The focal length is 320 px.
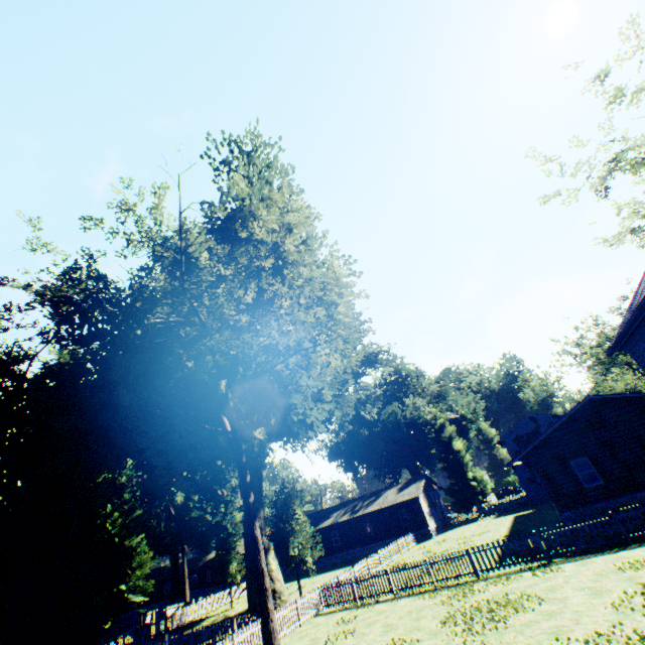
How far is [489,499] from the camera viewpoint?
52375 millimetres

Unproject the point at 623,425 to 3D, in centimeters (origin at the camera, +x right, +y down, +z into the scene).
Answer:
(1861, 639, 1995)

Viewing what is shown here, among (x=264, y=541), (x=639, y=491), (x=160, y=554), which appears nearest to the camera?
(x=639, y=491)

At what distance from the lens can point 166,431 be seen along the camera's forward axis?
81.7 ft

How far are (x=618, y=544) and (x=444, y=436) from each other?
34.0 meters

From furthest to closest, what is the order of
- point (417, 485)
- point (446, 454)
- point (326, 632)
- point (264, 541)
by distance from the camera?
point (446, 454) > point (417, 485) > point (264, 541) > point (326, 632)

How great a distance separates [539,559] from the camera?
1645 cm

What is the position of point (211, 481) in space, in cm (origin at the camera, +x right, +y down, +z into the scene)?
(-1256, 1790, 3638)

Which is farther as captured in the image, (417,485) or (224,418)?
(417,485)

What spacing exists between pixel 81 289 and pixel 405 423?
5114 cm

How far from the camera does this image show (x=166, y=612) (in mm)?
41031

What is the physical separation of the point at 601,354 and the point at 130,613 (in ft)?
294

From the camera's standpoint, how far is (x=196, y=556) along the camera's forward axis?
6919 centimetres

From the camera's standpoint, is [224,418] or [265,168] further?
[265,168]

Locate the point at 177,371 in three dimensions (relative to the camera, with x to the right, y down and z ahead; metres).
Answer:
(-6.92, 2.34, 15.43)

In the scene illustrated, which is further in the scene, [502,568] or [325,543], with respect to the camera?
[325,543]

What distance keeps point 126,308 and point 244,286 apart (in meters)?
5.48

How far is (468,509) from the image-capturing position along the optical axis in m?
42.9

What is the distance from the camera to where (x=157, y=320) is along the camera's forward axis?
1286 centimetres

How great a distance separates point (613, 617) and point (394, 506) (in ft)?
113

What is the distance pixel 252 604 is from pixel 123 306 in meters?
24.0

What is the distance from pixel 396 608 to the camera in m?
16.1

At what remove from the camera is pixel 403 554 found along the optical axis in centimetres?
3192
